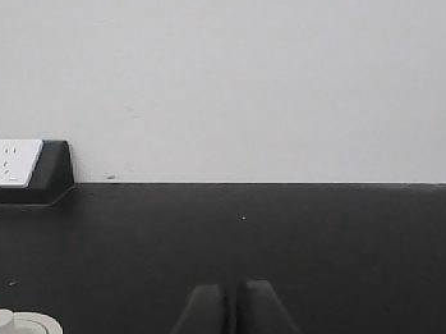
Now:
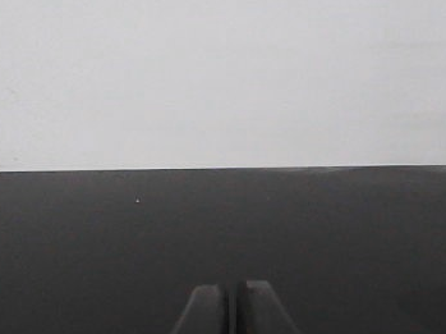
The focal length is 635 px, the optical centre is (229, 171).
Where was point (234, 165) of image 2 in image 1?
[337, 180]
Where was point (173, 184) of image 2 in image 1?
[277, 201]
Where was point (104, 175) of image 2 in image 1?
[212, 189]
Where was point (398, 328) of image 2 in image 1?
out of view
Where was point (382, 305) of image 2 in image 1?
out of view
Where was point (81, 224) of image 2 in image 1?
[192, 241]
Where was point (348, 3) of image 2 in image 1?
out of view
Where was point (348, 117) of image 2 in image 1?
out of view
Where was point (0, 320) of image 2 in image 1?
out of view
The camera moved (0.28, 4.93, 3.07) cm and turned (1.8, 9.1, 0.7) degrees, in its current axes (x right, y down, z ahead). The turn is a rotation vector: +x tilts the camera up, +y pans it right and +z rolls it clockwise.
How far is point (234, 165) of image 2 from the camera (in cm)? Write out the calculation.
In image 1: (337, 180)
Lens distortion: small
With the camera's turn undone = (337, 180) rotated by (-1.8, -9.1, -0.7) degrees = (235, 199)
Shift in y = 199 - 165 = 34 px
Pixels from centre = 199 - 171 = 28 px
Depth = (focal length * move down - pixels from centre * move ahead) / shift = (635 * 4.93 - 28 * 3.07) / 34 = (3130.55 - 85.96) / 34 = 3044.59 / 34 = 89.5 cm
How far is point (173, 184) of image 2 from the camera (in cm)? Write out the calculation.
In image 1: (277, 201)
Lens distortion: small
With the camera's turn undone = (277, 201) rotated by (-1.8, -9.1, -0.7) degrees = (176, 221)
Shift in y = 221 - 184 = 37 px
Pixels from centre = 221 - 171 = 50 px
Depth = (focal length * move down - pixels from centre * move ahead) / shift = (635 * 4.93 - 50 * 3.07) / 37 = (3130.55 - 153.5) / 37 = 2977.05 / 37 = 80.5 cm
